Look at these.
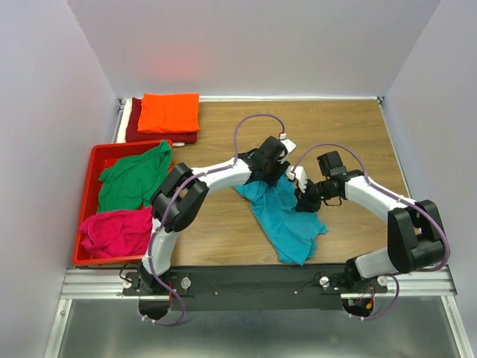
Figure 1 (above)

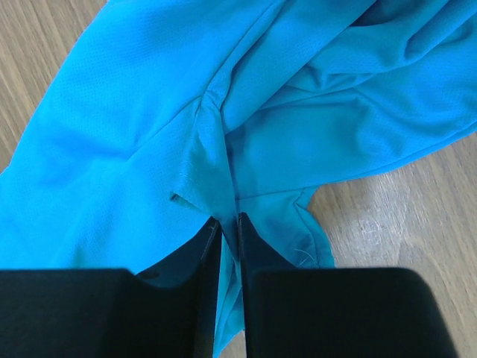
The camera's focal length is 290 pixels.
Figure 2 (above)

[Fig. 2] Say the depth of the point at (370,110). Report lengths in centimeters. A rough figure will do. 15
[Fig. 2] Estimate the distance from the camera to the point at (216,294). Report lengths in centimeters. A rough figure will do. 12
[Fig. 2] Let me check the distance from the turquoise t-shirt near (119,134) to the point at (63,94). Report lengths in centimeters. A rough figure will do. 4
